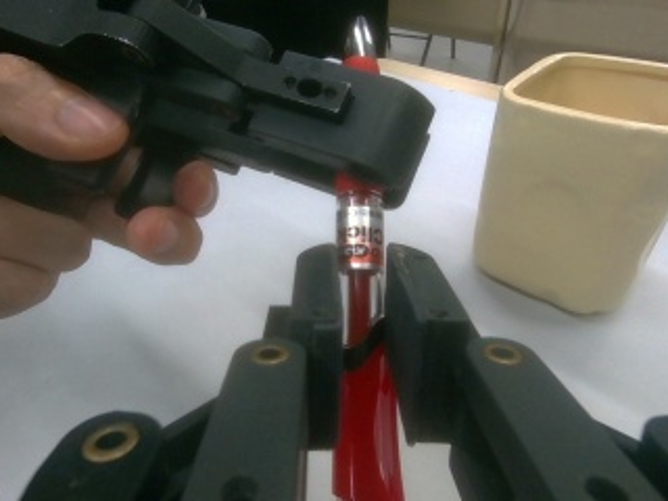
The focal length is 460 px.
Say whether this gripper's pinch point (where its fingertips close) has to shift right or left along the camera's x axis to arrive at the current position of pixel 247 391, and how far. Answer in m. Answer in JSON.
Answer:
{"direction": "left", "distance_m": 0.017}

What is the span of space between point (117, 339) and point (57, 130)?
0.578 ft

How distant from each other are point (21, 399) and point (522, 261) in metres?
0.27

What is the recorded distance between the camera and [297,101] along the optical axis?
10.6 centimetres

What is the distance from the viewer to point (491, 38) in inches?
62.85

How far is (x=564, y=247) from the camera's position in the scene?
228mm

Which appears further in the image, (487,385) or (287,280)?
(287,280)

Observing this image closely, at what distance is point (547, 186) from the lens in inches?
8.51

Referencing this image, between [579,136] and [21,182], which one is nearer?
[21,182]

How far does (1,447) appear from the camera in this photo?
20.7 centimetres

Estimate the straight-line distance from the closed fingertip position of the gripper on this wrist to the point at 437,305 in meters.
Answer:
0.04

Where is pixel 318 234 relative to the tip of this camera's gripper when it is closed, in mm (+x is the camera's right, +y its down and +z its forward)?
(-17, -17, 206)

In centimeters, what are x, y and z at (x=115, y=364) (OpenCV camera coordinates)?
(-11.7, 6.1, 24.0)

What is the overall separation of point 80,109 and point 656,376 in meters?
0.26

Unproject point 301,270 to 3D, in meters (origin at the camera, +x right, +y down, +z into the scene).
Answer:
(-0.006, 0.004, 0.090)

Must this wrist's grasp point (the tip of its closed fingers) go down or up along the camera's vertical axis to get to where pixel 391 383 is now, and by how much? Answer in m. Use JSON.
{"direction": "down", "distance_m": 0.019}

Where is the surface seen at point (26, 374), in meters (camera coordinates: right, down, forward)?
(-0.166, 0.067, 0.238)

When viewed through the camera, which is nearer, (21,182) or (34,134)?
(34,134)

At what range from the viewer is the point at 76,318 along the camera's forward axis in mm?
267

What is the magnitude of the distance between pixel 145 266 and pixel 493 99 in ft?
1.40

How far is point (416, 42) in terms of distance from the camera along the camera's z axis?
2468mm

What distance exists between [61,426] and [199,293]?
0.10m

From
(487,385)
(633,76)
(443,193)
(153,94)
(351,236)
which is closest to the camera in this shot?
(487,385)

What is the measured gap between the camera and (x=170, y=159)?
0.14 m

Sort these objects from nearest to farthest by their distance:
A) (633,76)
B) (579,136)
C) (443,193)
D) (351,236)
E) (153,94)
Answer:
1. (351,236)
2. (153,94)
3. (579,136)
4. (633,76)
5. (443,193)

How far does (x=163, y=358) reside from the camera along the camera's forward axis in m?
0.24

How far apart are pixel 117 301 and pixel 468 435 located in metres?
0.26
